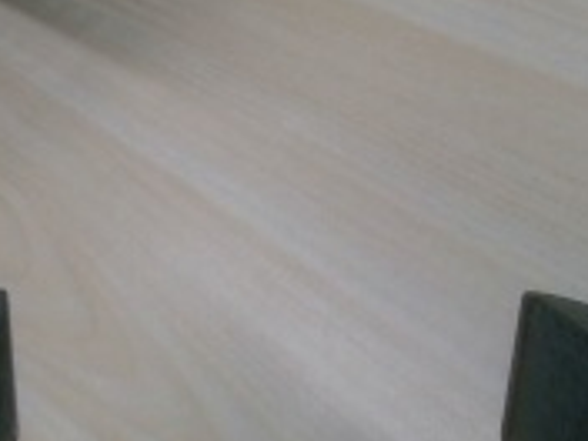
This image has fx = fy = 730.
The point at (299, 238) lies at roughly 0.18 meters from the camera.
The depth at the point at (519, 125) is 0.19 meters.
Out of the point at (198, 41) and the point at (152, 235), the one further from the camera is the point at (198, 41).
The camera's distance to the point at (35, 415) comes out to 0.16 meters.
